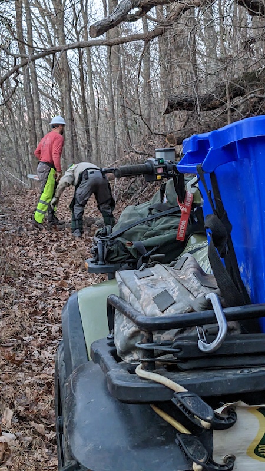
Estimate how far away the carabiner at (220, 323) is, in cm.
125.0
